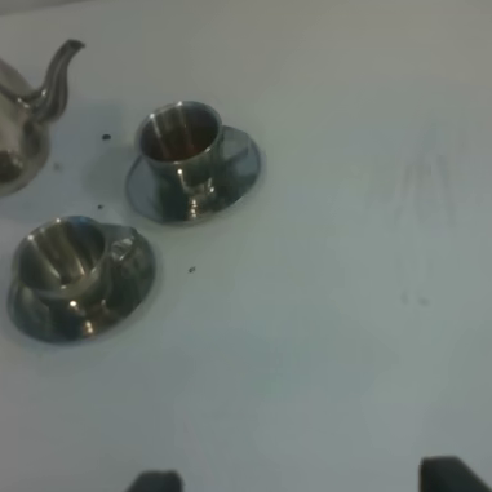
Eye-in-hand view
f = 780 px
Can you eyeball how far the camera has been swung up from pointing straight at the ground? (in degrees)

45

